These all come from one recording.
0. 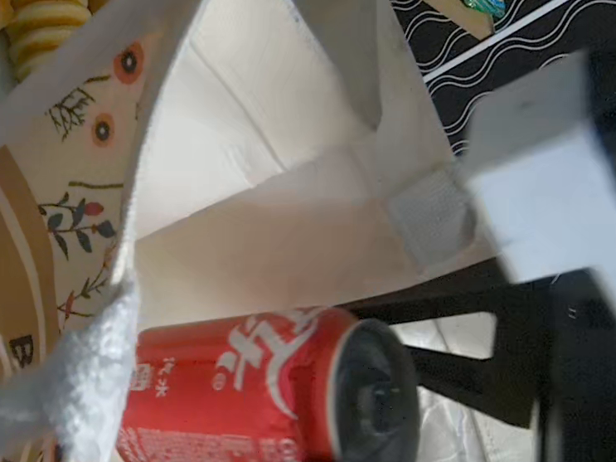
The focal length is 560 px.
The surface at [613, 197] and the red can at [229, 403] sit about 11.9 centimeters from each other.
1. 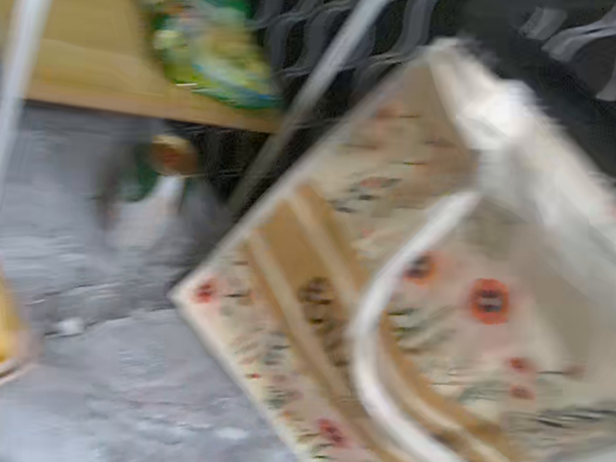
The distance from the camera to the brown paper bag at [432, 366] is 43.2 centimeters.
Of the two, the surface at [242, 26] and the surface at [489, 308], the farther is the surface at [242, 26].
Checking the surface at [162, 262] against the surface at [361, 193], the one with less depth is the surface at [361, 193].
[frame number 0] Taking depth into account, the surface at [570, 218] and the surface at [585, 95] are 2.0 centimeters apart.
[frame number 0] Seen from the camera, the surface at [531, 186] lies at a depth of 11.6 centimeters.
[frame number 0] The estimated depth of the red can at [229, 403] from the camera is 18.5 centimeters.
